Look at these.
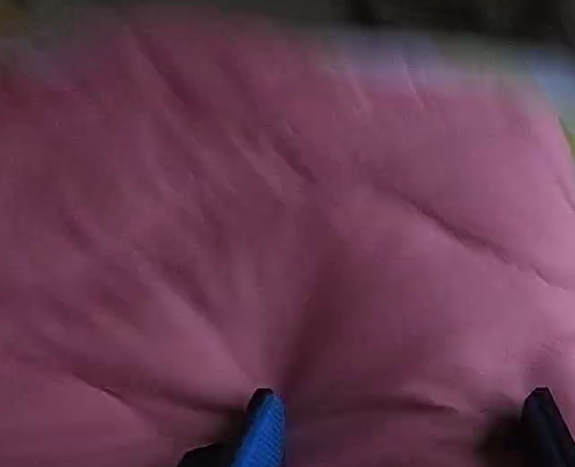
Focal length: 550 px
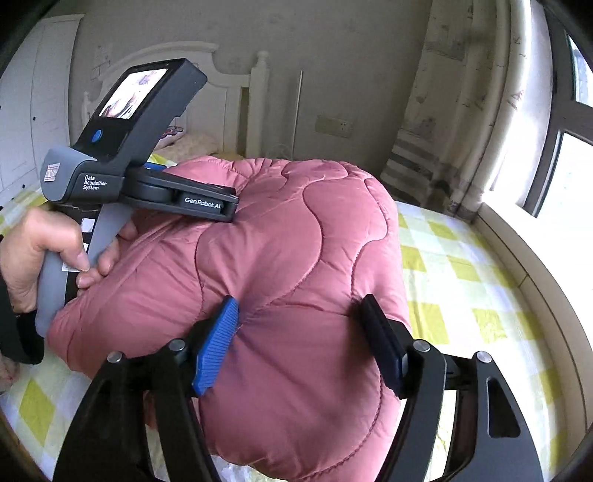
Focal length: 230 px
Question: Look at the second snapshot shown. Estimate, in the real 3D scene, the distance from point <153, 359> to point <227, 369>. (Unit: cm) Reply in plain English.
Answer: Taking depth into account, point <153, 359> and point <227, 369> are 3.5 centimetres apart.

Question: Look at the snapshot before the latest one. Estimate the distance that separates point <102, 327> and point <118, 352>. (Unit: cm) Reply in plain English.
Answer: Taking depth into account, point <102, 327> and point <118, 352> are 0.8 centimetres apart.

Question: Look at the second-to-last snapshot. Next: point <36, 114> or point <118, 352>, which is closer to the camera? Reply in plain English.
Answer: When point <36, 114> and point <118, 352> are compared by distance to the camera, the closer is point <118, 352>.

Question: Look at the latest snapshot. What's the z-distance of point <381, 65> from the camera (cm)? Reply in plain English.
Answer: Looking through the camera, point <381, 65> is about 69.1 centimetres away.

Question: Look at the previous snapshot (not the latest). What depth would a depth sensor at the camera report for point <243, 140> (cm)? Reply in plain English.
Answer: In camera coordinates, point <243, 140> has a depth of 17.3 centimetres.

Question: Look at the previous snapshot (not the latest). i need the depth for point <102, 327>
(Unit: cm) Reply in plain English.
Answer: Point <102, 327> has a depth from the camera of 12.8 centimetres.

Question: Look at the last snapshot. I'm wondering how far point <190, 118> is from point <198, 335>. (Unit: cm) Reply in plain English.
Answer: As the crow flies, point <198, 335> to point <190, 118> is 118.8 centimetres.

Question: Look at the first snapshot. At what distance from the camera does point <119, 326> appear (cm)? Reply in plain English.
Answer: Along the camera's viewing axis, point <119, 326> is 12.8 centimetres out.

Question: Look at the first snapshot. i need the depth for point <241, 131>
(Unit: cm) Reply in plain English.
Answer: The z-distance from the camera to point <241, 131> is 17.6 centimetres.

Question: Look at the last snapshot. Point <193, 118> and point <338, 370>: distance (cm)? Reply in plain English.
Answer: Measured point to point, point <193, 118> and point <338, 370> are 120.8 centimetres apart.

